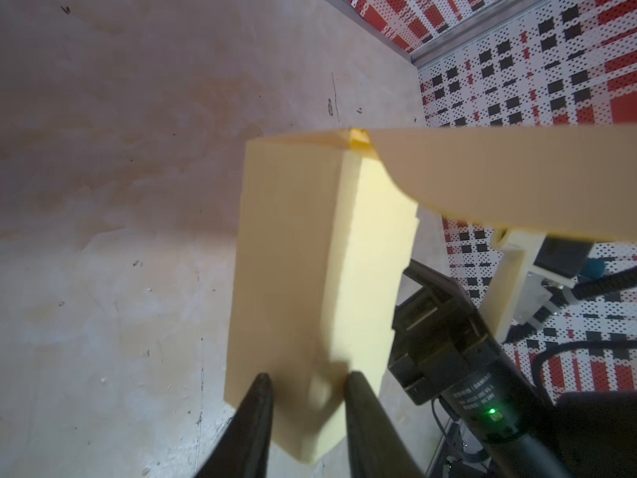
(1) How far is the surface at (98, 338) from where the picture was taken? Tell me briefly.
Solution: The surface at (98, 338) has a depth from the camera of 15.8 cm.
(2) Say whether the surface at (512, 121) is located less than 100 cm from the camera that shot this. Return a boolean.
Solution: true
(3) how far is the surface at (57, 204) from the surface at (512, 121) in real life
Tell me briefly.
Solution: Measured point to point, the surface at (512, 121) and the surface at (57, 204) are 75.1 cm apart.
